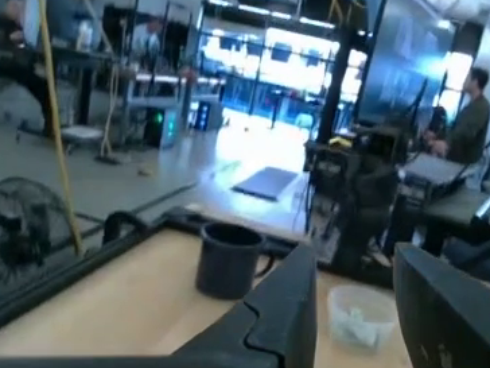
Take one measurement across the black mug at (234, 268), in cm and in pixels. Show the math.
Real span ≈ 11.7 cm
Opposite edges: (231, 298), (239, 226)
Apparent span = √((239 - 231)² + (298 - 226)²) = 72 px
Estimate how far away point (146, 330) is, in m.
0.537
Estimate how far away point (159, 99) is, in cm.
491.8
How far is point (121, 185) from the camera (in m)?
3.744
